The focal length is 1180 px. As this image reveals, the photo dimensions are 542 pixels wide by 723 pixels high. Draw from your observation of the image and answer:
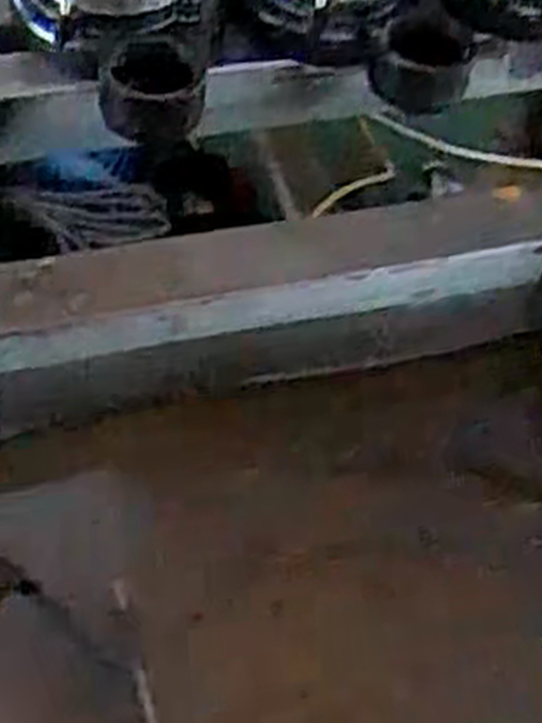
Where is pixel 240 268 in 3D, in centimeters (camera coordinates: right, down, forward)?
(-1.5, -4.7, 59.8)

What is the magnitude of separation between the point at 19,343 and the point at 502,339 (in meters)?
0.283

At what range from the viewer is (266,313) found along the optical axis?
0.616 metres

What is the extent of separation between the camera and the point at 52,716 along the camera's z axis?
1.937 ft

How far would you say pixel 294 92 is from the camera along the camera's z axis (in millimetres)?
716

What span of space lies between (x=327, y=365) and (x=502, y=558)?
144 millimetres

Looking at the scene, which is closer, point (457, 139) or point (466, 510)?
point (466, 510)

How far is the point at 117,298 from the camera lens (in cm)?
58.9

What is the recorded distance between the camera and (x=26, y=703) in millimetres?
588

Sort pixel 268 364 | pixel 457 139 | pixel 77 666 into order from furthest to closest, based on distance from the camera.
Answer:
pixel 457 139
pixel 268 364
pixel 77 666

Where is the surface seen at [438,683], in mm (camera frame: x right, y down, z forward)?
(91, 175, 682)

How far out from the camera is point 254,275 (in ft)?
1.965

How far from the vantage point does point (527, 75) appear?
30.63 inches

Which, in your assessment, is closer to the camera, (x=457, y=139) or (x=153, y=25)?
(x=153, y=25)

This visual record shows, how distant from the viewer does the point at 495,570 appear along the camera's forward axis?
691 mm

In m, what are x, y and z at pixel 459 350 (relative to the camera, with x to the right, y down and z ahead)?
(0.108, -0.007, 0.696)

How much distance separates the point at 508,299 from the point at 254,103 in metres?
0.192

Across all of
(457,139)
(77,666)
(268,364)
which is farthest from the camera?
(457,139)

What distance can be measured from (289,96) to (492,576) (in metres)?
0.304

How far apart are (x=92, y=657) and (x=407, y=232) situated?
0.271 metres

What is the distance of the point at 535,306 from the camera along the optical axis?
685 millimetres

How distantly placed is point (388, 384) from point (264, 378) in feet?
0.237
